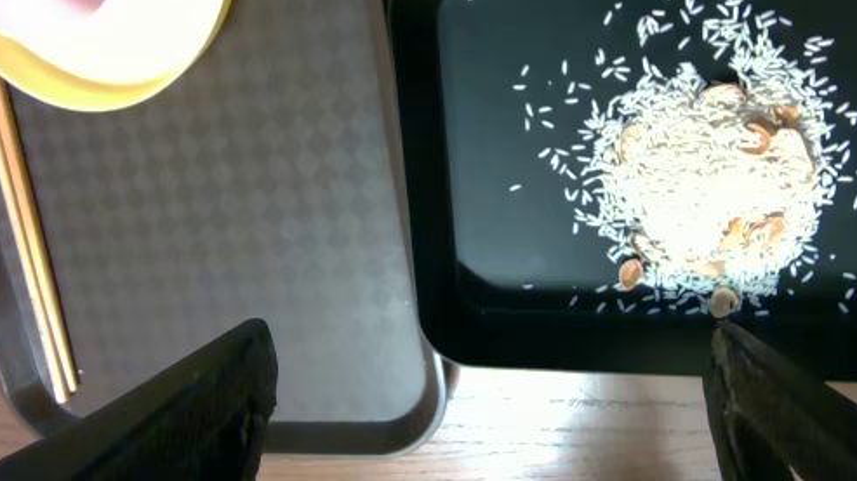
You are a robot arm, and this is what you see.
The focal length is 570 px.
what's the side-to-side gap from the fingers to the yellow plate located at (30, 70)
Left: 252 mm
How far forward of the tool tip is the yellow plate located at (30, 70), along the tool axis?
229 mm
